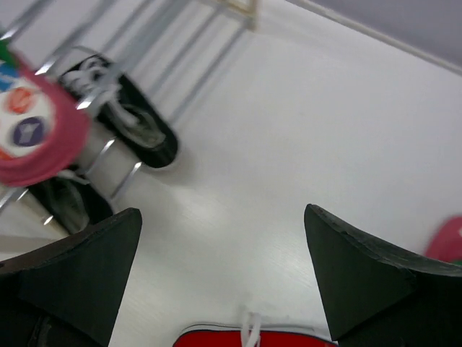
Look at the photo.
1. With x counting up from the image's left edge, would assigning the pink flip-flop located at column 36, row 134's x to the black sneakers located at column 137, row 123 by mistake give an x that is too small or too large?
Too small
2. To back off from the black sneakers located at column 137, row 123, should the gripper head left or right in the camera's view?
Right
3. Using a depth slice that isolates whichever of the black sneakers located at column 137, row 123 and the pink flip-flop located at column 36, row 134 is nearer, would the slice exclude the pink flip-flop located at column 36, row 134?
No
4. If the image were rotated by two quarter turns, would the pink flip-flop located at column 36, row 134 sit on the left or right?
Right
